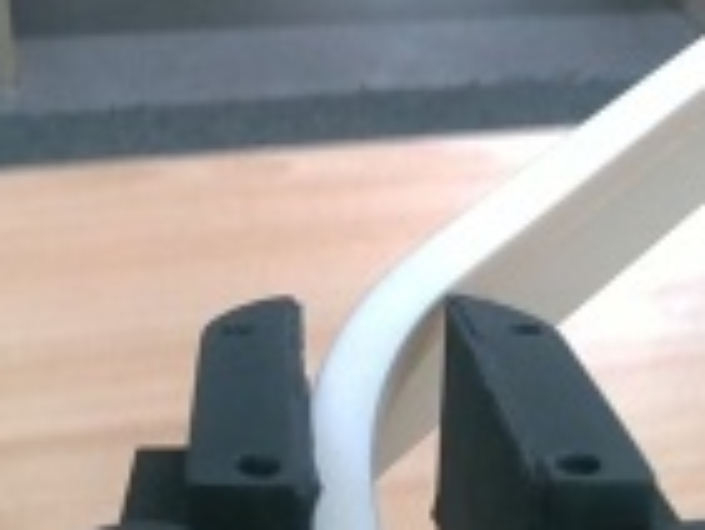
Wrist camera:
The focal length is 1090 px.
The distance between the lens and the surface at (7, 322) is 0.344 metres.
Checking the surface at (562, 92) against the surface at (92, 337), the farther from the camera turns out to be the surface at (562, 92).
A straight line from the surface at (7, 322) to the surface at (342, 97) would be 1.246 metres long.
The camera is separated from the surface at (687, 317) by 0.390 metres.
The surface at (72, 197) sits 0.397 metres from the camera.
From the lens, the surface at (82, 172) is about 0.410 metres away.
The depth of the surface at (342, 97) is 1.561 metres.
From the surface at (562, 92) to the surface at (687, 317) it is 1.297 metres.
